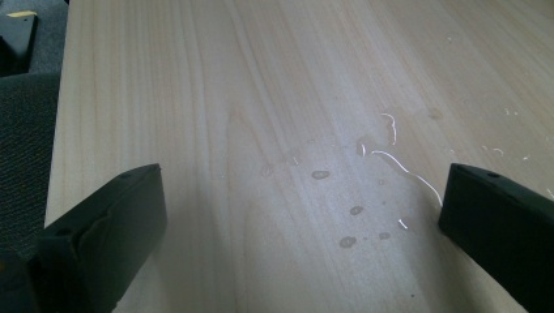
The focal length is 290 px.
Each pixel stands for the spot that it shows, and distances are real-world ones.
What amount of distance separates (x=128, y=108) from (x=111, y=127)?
10 mm

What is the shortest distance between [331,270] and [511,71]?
4.77 inches

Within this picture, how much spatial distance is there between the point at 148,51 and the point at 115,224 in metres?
0.098

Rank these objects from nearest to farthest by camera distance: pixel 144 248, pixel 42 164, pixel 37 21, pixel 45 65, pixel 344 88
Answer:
pixel 144 248, pixel 344 88, pixel 42 164, pixel 45 65, pixel 37 21

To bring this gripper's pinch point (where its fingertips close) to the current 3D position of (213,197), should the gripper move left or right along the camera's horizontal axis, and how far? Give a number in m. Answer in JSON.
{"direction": "left", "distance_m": 0.031}

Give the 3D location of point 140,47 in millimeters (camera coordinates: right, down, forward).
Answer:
(-64, -51, 134)

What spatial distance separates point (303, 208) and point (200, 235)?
3.6 centimetres

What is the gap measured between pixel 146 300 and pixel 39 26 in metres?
1.494

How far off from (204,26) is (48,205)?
10.1 centimetres

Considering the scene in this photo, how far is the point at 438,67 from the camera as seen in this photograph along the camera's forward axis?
128mm

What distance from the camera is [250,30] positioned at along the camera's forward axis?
0.456ft

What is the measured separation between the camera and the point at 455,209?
0.255 feet

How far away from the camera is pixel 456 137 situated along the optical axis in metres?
0.110

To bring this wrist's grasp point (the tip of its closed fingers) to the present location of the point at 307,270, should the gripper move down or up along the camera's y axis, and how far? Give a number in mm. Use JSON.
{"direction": "down", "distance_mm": 29}

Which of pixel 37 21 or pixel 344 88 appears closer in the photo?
pixel 344 88

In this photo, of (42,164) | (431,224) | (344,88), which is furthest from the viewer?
(42,164)

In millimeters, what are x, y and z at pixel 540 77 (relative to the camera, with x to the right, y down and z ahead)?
(116, -35, 124)

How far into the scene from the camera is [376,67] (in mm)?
128

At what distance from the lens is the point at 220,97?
12.0 centimetres

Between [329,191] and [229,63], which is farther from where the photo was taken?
[229,63]

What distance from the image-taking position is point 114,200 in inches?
2.51

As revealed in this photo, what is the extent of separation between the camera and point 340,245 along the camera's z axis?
92mm

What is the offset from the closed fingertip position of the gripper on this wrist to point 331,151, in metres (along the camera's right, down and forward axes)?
(0.012, -0.008, -0.004)

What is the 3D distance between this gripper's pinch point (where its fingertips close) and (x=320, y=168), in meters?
0.011

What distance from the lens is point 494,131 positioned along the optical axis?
0.112m

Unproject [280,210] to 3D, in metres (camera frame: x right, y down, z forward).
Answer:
(0.001, 0.019, 0.098)

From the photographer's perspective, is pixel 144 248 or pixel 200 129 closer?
pixel 144 248
